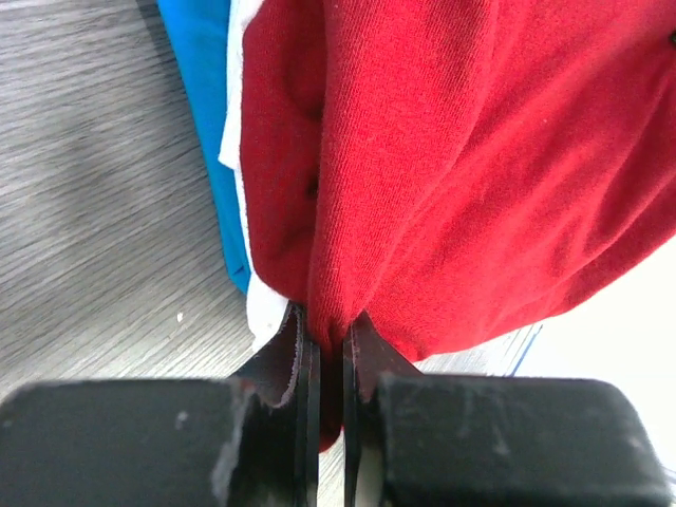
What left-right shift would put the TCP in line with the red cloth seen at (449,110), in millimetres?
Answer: It's 36 millimetres right.
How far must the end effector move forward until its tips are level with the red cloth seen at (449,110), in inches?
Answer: Still 1.1 inches.
